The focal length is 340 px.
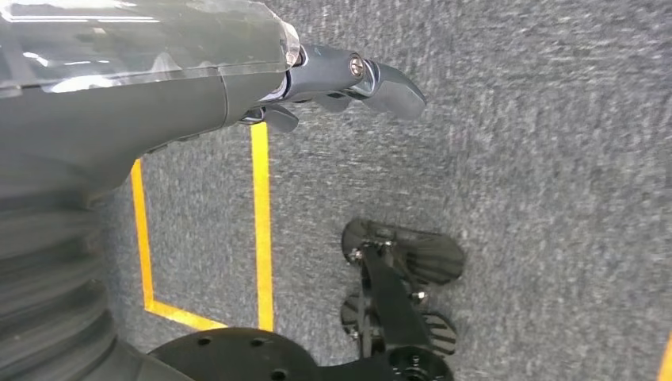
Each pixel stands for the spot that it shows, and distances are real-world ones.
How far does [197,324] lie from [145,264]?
158 millimetres

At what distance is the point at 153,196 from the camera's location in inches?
24.57

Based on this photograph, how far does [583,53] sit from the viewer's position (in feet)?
1.133

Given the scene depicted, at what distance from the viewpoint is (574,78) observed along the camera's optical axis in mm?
351

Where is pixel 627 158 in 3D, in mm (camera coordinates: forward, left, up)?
(342, -293, 35)

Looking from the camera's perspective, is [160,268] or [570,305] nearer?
[570,305]

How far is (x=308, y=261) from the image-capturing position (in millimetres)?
507

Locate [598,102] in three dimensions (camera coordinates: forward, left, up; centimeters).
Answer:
(34.5, -26.7, 9.2)

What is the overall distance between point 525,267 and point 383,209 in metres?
0.178

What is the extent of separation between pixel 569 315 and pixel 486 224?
0.435ft

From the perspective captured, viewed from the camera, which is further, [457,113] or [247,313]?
[247,313]

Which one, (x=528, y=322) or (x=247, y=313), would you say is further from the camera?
(x=247, y=313)

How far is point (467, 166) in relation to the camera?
40.3 cm

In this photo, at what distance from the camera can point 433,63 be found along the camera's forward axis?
40.4cm

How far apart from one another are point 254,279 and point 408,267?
0.841 feet

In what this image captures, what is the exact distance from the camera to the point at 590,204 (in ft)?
1.178

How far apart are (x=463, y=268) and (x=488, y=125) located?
172mm

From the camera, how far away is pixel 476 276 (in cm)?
41.5

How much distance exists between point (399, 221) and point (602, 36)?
28.6 centimetres

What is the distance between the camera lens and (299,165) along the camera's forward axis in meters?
0.493

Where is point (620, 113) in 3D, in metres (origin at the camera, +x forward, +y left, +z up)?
(0.339, -0.285, 0.079)
